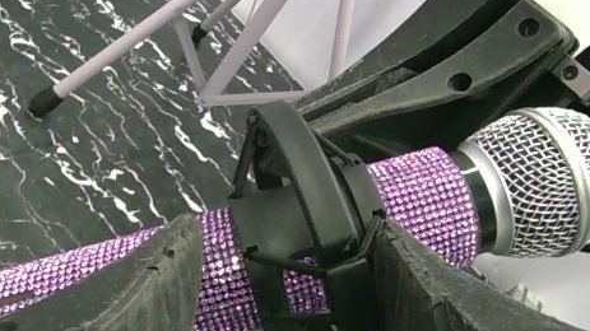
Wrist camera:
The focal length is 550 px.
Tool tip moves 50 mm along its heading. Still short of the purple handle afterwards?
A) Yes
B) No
B) No
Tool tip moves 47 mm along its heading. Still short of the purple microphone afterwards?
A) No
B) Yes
A) No
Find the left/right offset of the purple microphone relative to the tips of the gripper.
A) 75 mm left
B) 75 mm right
B) 75 mm right
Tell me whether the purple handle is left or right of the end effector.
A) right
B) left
A) right
